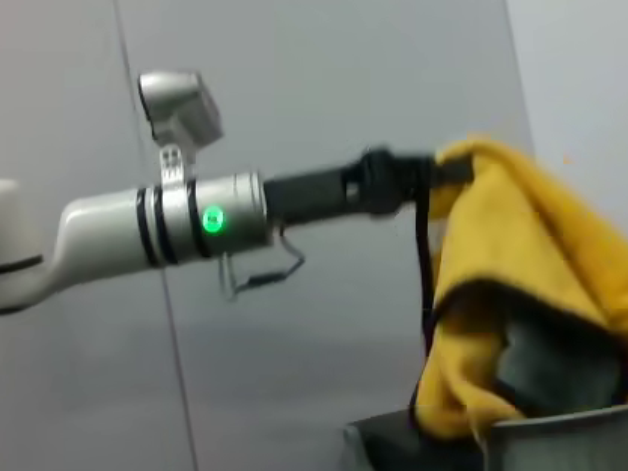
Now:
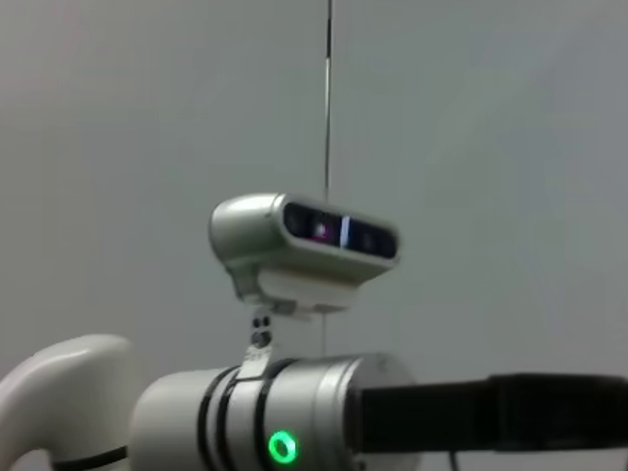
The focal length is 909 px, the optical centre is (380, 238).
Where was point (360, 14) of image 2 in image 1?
out of view
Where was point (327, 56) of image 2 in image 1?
out of view
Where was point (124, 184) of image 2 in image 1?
out of view
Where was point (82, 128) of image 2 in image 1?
out of view
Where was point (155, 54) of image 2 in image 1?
out of view
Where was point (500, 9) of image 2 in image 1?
out of view
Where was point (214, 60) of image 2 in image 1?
out of view
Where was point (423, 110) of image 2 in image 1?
out of view
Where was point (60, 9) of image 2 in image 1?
out of view
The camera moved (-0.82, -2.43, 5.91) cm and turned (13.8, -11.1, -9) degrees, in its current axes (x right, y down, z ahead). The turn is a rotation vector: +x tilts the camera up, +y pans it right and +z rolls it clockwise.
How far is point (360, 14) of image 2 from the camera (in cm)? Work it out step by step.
In image 1: out of view, so can't triangulate
Estimated depth ≈ 86.0 cm
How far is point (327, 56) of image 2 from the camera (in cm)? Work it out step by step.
In image 1: out of view, so can't triangulate
Estimated depth ≈ 83.7 cm
